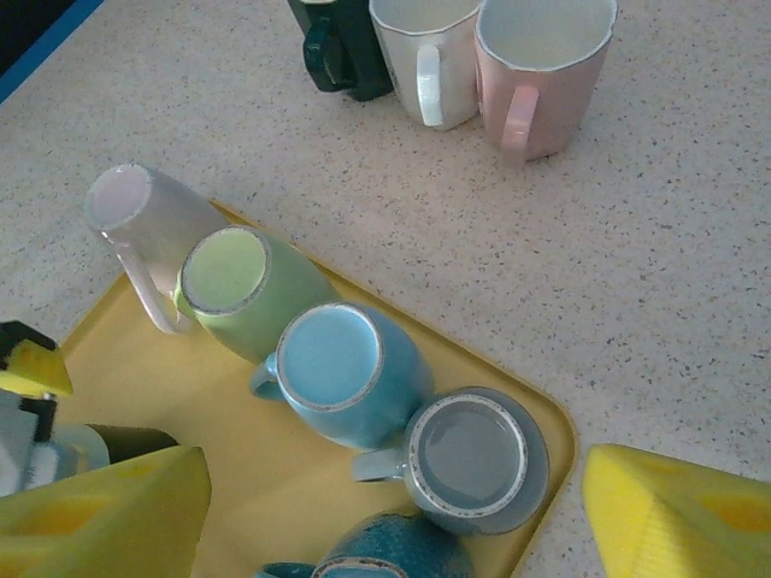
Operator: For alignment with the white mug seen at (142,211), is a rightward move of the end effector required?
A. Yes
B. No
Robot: B
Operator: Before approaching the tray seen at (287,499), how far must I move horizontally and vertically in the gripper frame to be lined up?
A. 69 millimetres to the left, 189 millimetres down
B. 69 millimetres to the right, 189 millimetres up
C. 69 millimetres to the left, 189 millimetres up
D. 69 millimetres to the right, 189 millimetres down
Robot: A
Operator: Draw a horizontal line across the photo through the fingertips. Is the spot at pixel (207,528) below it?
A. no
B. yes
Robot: B
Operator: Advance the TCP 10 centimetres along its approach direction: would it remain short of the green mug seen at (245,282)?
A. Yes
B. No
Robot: A
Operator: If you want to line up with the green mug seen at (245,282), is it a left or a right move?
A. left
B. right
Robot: A
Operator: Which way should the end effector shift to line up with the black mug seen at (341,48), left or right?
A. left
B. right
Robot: A
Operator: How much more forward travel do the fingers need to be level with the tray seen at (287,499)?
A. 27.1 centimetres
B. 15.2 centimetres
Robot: B
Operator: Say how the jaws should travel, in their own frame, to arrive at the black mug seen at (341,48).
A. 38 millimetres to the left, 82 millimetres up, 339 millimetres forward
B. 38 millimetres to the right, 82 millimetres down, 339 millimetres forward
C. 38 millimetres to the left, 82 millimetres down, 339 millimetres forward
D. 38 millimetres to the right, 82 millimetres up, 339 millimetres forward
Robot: A
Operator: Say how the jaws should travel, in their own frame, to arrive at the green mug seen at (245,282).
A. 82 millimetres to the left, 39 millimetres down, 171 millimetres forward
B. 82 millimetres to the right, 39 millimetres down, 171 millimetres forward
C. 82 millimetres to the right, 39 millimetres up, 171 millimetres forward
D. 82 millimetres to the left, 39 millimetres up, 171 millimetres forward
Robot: A
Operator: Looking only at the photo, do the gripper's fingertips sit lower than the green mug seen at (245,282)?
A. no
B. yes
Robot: B
